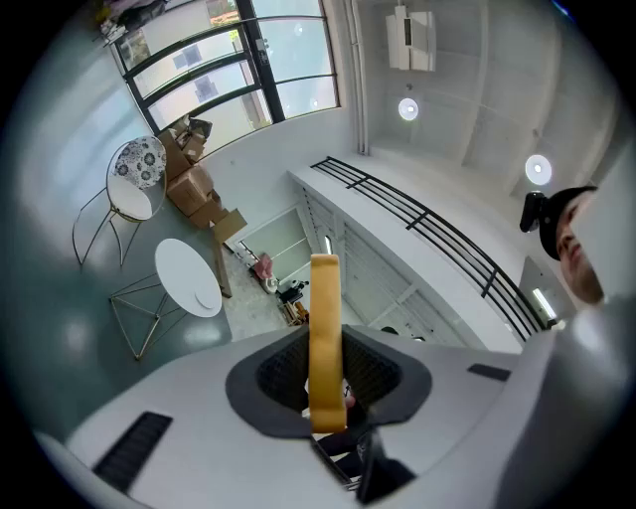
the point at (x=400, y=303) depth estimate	2.52 m
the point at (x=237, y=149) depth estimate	2.64 m
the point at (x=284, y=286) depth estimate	6.79 m
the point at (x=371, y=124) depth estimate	3.50 m
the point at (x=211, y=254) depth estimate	2.34 m
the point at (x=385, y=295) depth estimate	3.32 m
